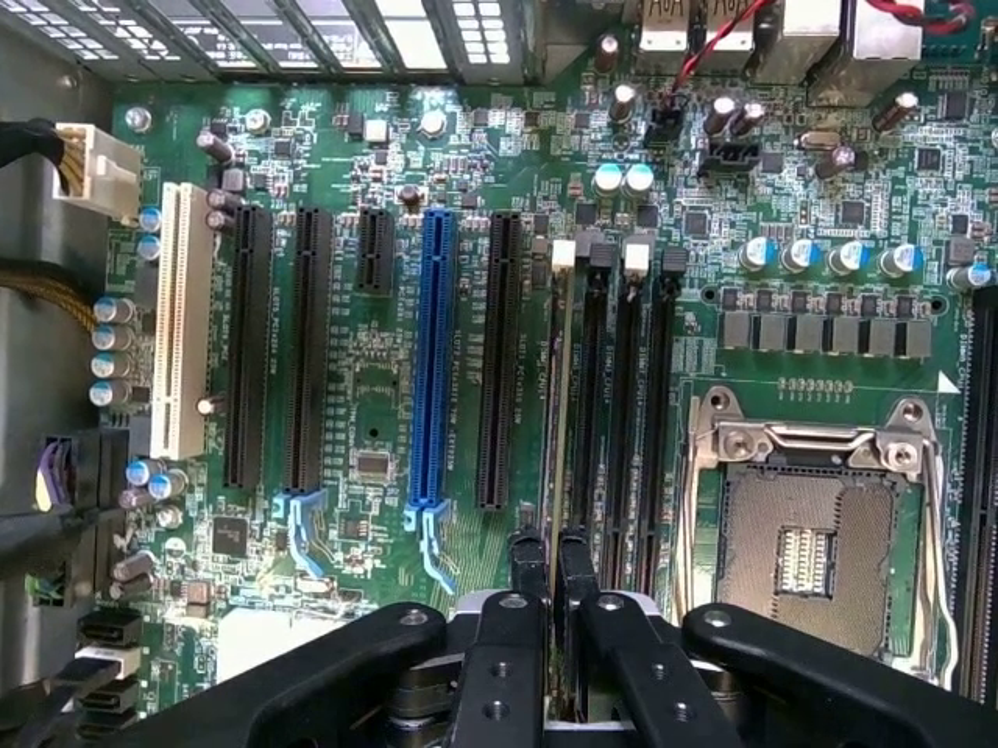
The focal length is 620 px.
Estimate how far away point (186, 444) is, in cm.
19.2
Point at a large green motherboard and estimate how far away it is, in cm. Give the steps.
Position in the image: (774, 349)
Edges: (255, 394), (969, 364)
Apparent size = √((969 - 255)² + (394 - 364)²) = 715 px
Physical size ≈ 21.9 cm
Depth = focal length × physical size / apparent size = 620 × 21.9 / 715 = 19.0 cm
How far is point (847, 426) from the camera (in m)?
0.182
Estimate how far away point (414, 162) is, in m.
0.195
